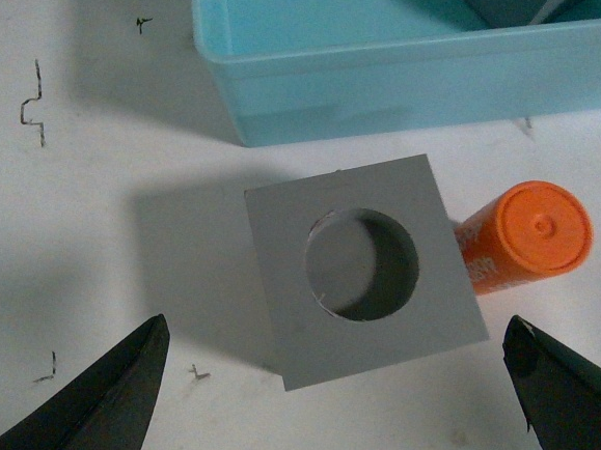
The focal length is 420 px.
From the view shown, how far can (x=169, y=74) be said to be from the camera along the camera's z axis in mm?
302

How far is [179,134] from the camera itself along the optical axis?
0.29 meters

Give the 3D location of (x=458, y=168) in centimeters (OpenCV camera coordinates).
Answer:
(10.8, -3.9, 28.6)

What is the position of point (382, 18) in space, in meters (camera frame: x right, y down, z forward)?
(0.063, -0.160, 0.324)

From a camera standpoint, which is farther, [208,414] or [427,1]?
[427,1]

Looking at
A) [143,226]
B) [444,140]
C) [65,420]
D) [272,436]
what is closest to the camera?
[65,420]

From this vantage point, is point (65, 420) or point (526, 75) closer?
point (65, 420)

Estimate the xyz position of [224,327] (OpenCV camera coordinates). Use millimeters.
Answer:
(-46, 62, 251)

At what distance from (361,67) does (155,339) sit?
0.543 feet

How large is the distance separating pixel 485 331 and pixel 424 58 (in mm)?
131

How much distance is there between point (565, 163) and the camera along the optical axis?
0.29 m

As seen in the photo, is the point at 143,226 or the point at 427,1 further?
the point at 427,1

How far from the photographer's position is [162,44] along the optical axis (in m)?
0.31

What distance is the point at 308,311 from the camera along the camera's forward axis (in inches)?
6.90

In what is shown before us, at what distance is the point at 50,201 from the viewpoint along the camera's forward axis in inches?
10.64

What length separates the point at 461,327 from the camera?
177 millimetres

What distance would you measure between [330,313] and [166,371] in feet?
0.41

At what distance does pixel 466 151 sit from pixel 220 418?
23.5 centimetres

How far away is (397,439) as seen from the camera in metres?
0.23

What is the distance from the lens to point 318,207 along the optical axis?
0.620 feet

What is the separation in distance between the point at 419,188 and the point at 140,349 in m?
0.15

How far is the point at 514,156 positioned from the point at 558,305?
104mm

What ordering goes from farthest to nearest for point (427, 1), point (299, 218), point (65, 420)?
point (427, 1) → point (299, 218) → point (65, 420)
